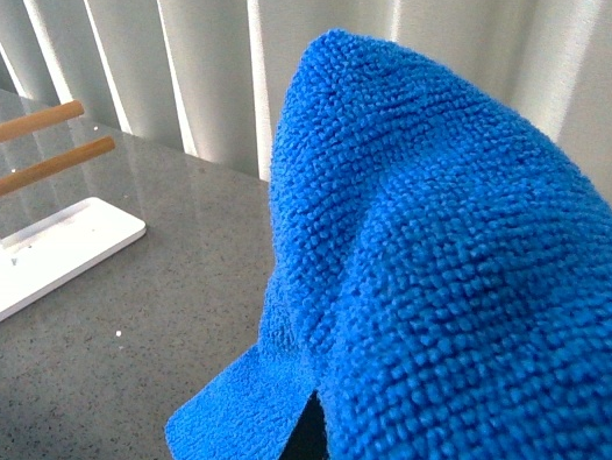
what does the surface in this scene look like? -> it's a dark grey, speckled flat surface that runs back to a pale ridged wall or curtain.
Report the depth value at pixel (146, 323). -> It's 413 mm away.
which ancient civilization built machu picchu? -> the inca built machu picchu in the 15th century.
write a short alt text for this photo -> a fuzzy blue cloth fills much of the view above a dark speckled surface, with a pale ridged wall behind.
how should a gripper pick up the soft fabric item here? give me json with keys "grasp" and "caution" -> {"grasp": "pinch a fold or edge of the fabric and lift slowly", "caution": "it can drape over the gripper and block the camera view"}
